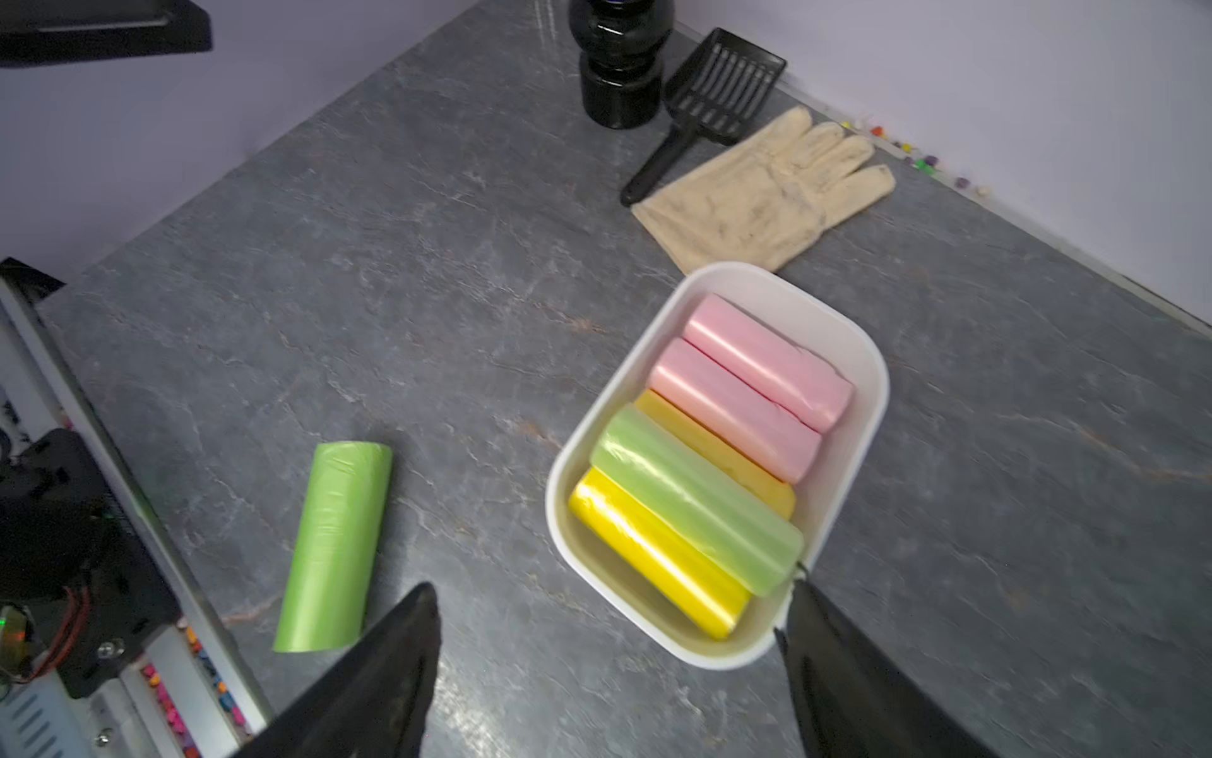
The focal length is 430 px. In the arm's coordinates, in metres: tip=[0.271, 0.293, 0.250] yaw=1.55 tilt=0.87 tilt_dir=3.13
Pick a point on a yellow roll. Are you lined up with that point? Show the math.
Yellow roll: pixel (709, 595)
Spot straight below the gripper: (613, 583)
Gap right in the picture ≈ 0.059 m
Gap up in the picture ≈ -0.006 m
Picture right, in the arm's axes = (cos(yaw), sin(yaw)) = (cos(1.55), sin(1.55)) = (0.021, 1.000)
Picture up, in the arm's axes = (-sin(yaw), cos(yaw)) = (-1.000, 0.021)
Move = gap right · picture right + gap up · picture up = 0.059 · (0.021, 1.000) + (-0.006) · (-1.000, 0.021) = (0.007, 0.059) m
New position = tip + move = (0.271, 0.293) + (0.007, 0.059) = (0.278, 0.352) m
Length of the move = √(0.007² + 0.059²) = 0.059 m
Lined up (within 0.02 m)? 0.059 ≥ 0.02, so no
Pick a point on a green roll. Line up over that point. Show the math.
Green roll: pixel (351, 467)
Spot straight below the gripper: (613, 583)
Gap right in the picture ≈ -0.189 m
Gap up in the picture ≈ 0.069 m
Picture right, in the arm's axes = (cos(yaw), sin(yaw)) = (cos(1.55), sin(1.55)) = (0.021, 1.000)
Picture up, in the arm's axes = (-sin(yaw), cos(yaw)) = (-1.000, 0.021)
Move = gap right · picture right + gap up · picture up = -0.189 · (0.021, 1.000) + 0.069 · (-1.000, 0.021) = (-0.073, -0.188) m
New position = tip + move = (0.271, 0.293) + (-0.073, -0.188) = (0.198, 0.105) m
Length of the move = √((-0.073)² + (-0.188)²) = 0.202 m
Lined up before moving (within 0.02 m)? 0.202 ≥ 0.02, so no
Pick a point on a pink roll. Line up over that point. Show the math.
Pink roll: pixel (688, 377)
Spot straight below the gripper: (613, 583)
Gap right in the picture ≈ 0.056 m
Gap up in the picture ≈ 0.131 m
Picture right, in the arm's axes = (cos(yaw), sin(yaw)) = (cos(1.55), sin(1.55)) = (0.021, 1.000)
Picture up, in the arm's axes = (-sin(yaw), cos(yaw)) = (-1.000, 0.021)
Move = gap right · picture right + gap up · picture up = 0.056 · (0.021, 1.000) + 0.131 · (-1.000, 0.021) = (-0.130, 0.059) m
New position = tip + move = (0.271, 0.293) + (-0.130, 0.059) = (0.141, 0.352) m
Length of the move = √((-0.130)² + 0.059²) = 0.143 m
Lined up before moving (within 0.02 m)? 0.143 ≥ 0.02, so no
